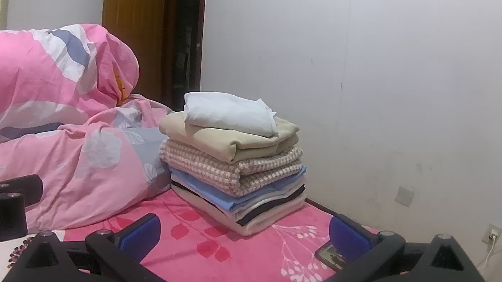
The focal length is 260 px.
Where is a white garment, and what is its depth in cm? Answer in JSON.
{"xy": [214, 110], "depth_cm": 54.0}
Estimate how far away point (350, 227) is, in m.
0.108
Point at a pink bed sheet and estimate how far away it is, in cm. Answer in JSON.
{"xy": [196, 254], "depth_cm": 48.7}
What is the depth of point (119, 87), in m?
0.793
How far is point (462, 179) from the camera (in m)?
0.711
